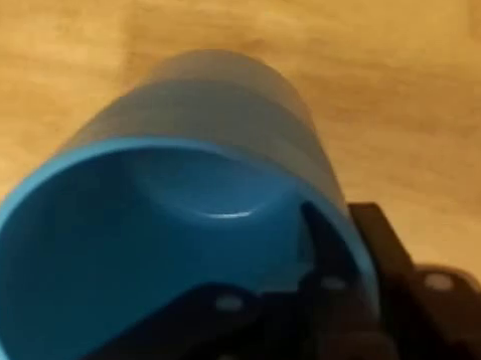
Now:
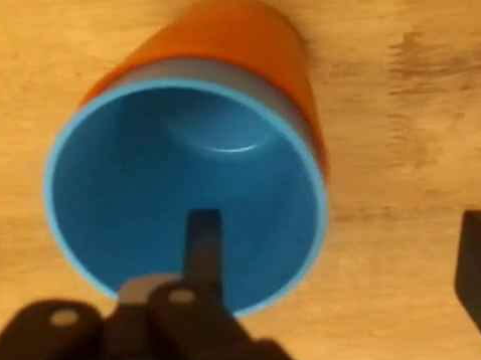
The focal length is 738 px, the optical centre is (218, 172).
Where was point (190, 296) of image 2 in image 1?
on the gripper
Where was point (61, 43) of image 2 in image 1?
out of view
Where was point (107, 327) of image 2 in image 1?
on the gripper
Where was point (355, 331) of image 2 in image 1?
out of view
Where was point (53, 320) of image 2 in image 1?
on the gripper
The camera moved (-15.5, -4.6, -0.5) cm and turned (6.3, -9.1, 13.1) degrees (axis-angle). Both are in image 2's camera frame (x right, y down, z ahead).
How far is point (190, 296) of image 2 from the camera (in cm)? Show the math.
Match in image 1: it moves with the camera, so can't triangulate
Estimated depth ≈ 12.2 cm
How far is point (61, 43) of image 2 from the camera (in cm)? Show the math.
Match in image 1: out of view, so can't triangulate
Estimated depth ≈ 29.2 cm
